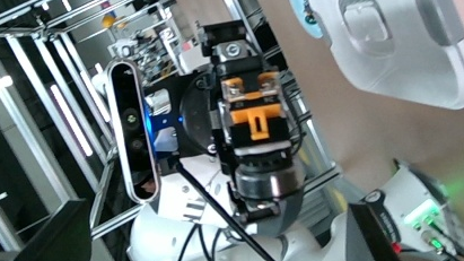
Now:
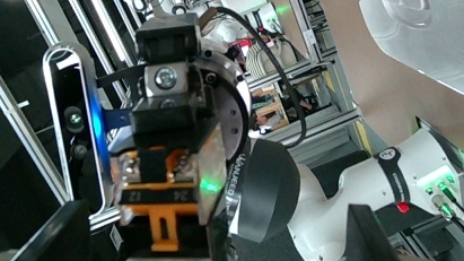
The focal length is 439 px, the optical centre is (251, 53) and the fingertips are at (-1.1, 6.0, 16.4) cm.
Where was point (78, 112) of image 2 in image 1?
[134, 113]
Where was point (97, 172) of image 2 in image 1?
[151, 164]
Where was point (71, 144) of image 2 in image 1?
[129, 141]
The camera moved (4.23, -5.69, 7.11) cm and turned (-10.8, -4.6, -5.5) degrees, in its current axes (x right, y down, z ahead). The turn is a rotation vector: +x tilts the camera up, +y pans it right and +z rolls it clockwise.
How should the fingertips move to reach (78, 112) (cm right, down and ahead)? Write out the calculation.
Match in image 1: (134, 113)
Lens distortion: small
Corrected for the turn = (134, 113) rotated by (10.8, 4.6, 5.5) degrees = (170, 20)
Parallax in x = 170 − 78 = 92 px
Pixels from centre = 170 − 251 = -81 px
Depth = (focal length × move right − pixels from centre × move ahead) ÷ parallax = (439 × 4.23 − (-81) × 7.11) ÷ 92 = (1856.97 − (-575.91)) ÷ 92 = 2432.88 ÷ 92 = 26.4 cm
Right of the camera = (x − centre x) × depth ÷ focal length = (78 − 251) × 26.4 ÷ 439 = -10.4 cm
Down from the camera = (y − centre y) × depth ÷ focal length = (112 − 53) × 26.4 ÷ 439 = 3.5 cm
From the fingertips = (right, down, depth) − fingertips = (-10.4, 3.5, 26.4) − (-1.1, 6.0, 16.4) = (-9.3, -2.5, 10.0) cm
Would the fingertips close on that exact spot? no
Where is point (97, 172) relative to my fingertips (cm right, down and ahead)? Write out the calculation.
Match in image 1: (151, 164)
Lens distortion: small
Corrected for the turn = (151, 164) rotated by (10.8, 4.6, 5.5) degrees = (184, 70)
Parallax in y = 70 − 172 = -102 px
Pixels from centre = 70 − 53 = 17 px
Depth = (focal length × move down − pixels from centre × move ahead) ÷ parallax = (439 × (-5.69) − 17 × 7.11) ÷ (-102) = (-2497.91 − 120.87) ÷ (-102) = -2618.78 ÷ (-102) = 25.7 cm
Right of the camera = (x − centre x) × depth ÷ focal length = (97 − 251) × 25.7 ÷ 439 = -9.0 cm
Down from the camera = (y − centre y) × depth ÷ focal length = (172 − 53) × 25.7 ÷ 439 = 7.0 cm
From the fingertips = (right, down, depth) − fingertips = (-9.0, 7.0, 25.7) − (-1.1, 6.0, 16.4) = (-7.9, 1.0, 9.3) cm
Would the fingertips close on that exact spot? no
